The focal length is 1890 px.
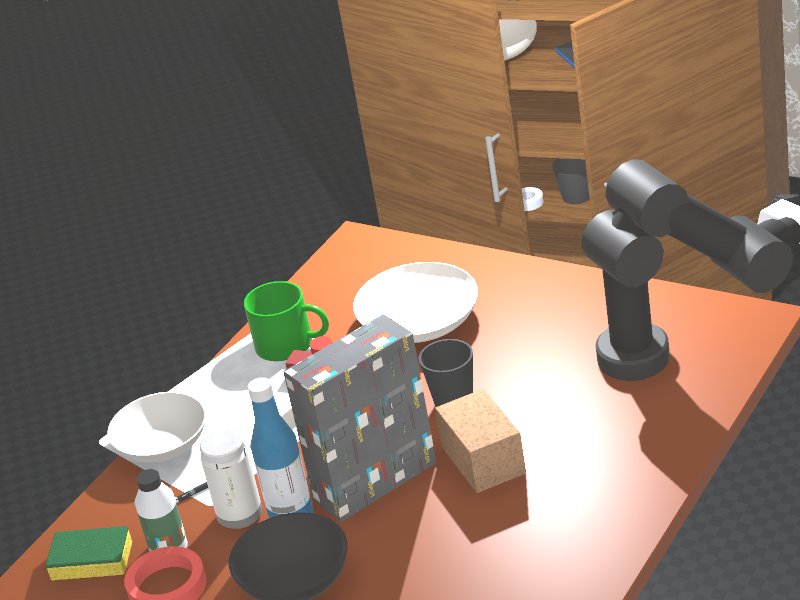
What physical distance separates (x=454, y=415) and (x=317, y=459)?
201 mm

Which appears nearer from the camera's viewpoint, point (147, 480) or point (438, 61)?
point (147, 480)

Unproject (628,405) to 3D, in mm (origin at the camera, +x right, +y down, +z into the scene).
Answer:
(315, 145, 2611)

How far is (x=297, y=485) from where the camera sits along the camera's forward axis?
2457 mm

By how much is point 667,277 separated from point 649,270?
3.745ft

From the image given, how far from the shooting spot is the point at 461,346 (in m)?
2.646

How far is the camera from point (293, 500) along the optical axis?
8.082 feet

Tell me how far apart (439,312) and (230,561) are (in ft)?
2.025

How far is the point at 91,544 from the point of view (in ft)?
8.196

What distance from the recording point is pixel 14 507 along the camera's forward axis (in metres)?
3.725

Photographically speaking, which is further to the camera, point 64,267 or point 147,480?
point 64,267

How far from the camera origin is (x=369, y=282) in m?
2.876

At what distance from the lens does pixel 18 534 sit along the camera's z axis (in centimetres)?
365.5

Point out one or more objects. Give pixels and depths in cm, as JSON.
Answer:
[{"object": "bowl", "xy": [419, 298], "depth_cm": 288.9}, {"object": "sponge", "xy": [89, 553], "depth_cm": 248.4}]

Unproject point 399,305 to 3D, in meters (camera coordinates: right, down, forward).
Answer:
(-0.001, 0.008, 2.883)

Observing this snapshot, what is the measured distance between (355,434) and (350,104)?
98.44 inches

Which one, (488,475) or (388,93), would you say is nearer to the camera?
(488,475)

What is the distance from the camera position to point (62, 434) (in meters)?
3.896
